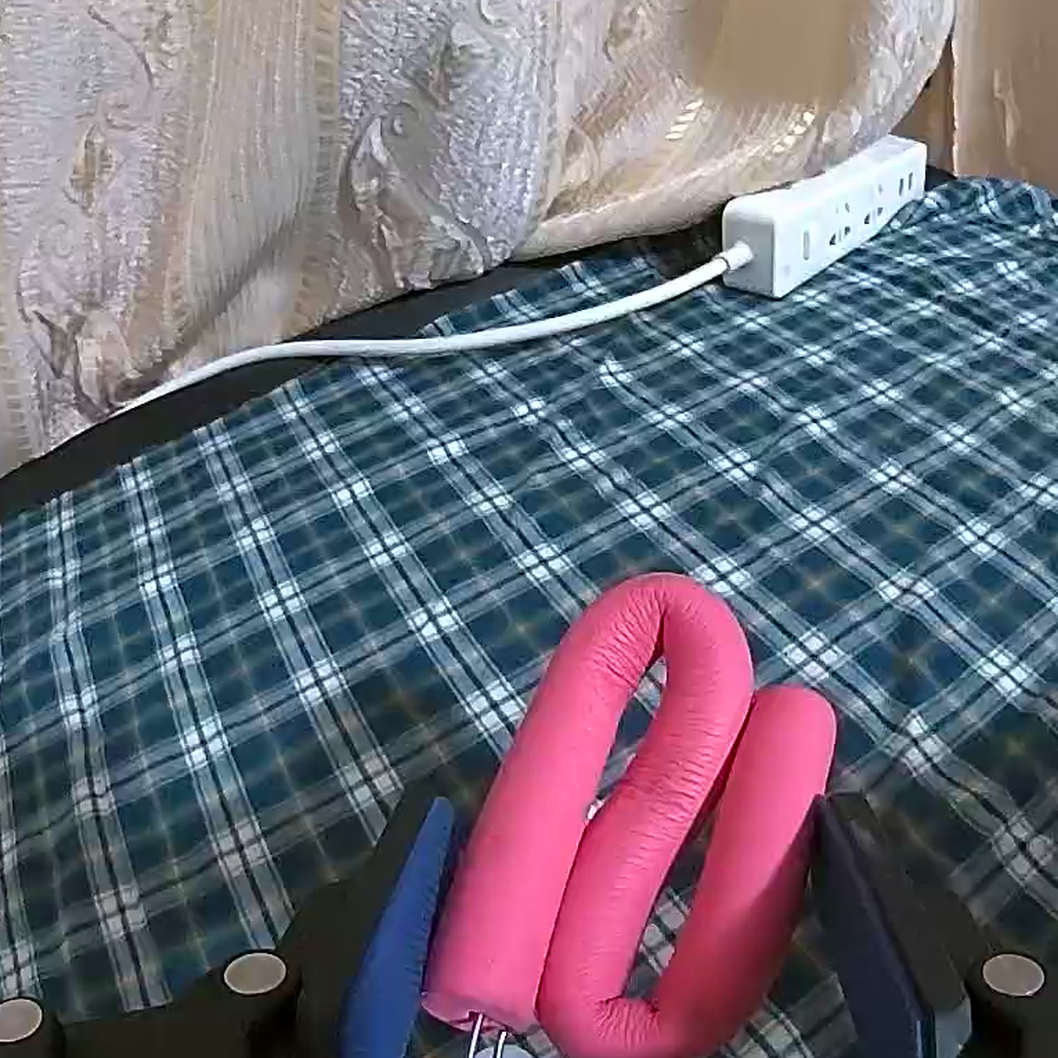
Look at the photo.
<question>What gripper opening do I need for the bent pink foam roller?</question>
<answer>About 4.5 cm.</answer>
<question>What's the range from the camera to the bent pink foam roller?</question>
<answer>About 10.6 cm.</answer>
